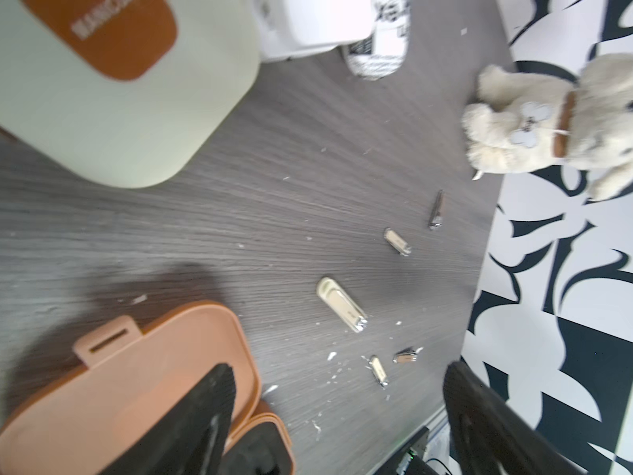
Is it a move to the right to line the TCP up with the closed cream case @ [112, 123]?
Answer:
No
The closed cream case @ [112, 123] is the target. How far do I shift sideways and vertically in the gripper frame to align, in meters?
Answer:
left: 0.086, then up: 0.076
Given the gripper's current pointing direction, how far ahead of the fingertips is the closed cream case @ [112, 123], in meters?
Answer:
0.047
